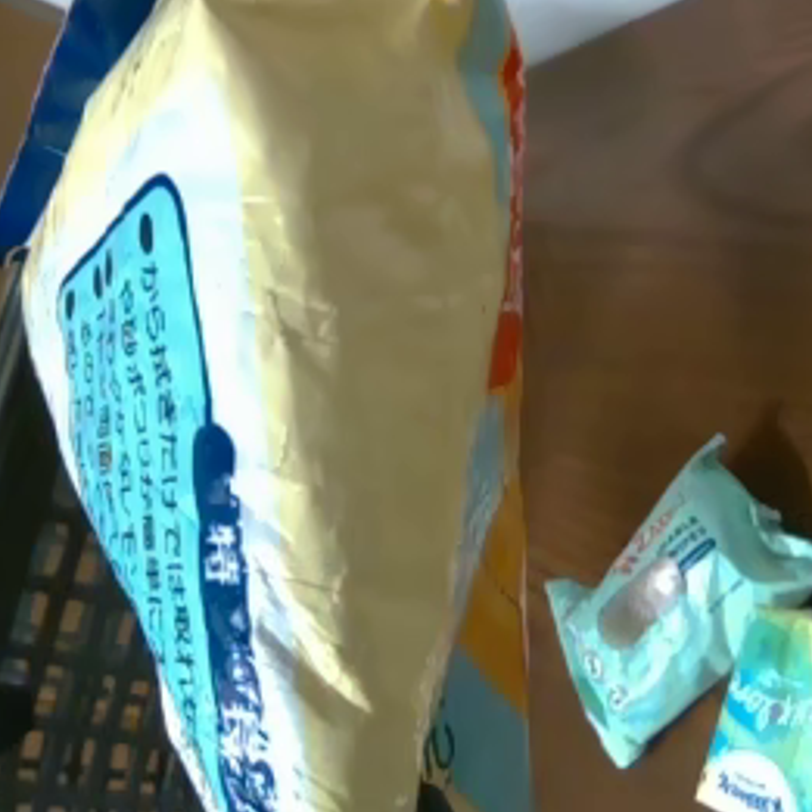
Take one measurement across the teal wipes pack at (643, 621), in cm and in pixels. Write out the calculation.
Physical size ≈ 10.5 cm
Endpoints: (577, 684), (765, 508)
Size in the image = √((765 − 577)² + (684 − 508)²) = 258 px
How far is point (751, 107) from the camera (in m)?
0.466
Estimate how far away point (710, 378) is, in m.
0.443
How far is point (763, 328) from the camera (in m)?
0.422
